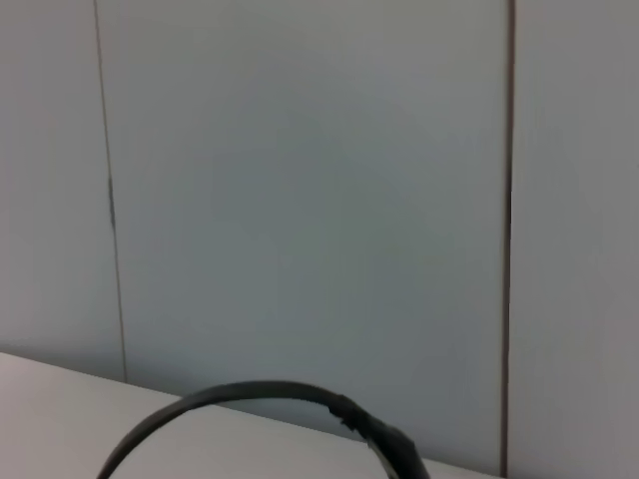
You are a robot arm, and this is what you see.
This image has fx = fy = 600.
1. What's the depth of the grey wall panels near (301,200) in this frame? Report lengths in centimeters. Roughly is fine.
50
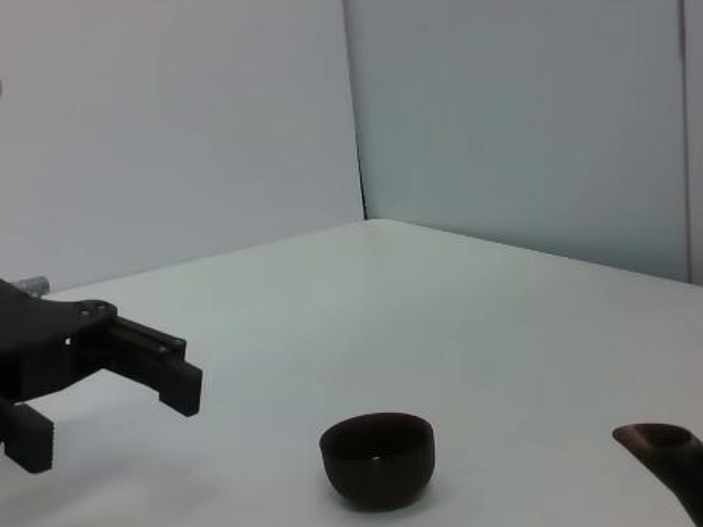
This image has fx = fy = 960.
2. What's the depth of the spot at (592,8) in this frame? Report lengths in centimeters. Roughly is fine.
73
